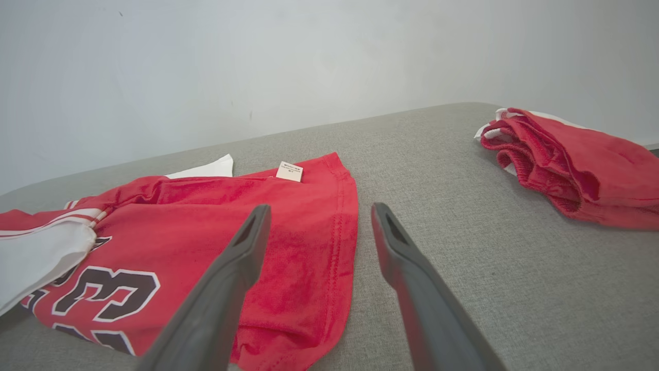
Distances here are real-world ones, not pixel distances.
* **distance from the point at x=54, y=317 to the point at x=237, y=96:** 21 inches
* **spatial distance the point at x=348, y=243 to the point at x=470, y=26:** 24 inches
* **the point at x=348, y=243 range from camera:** 7 inches
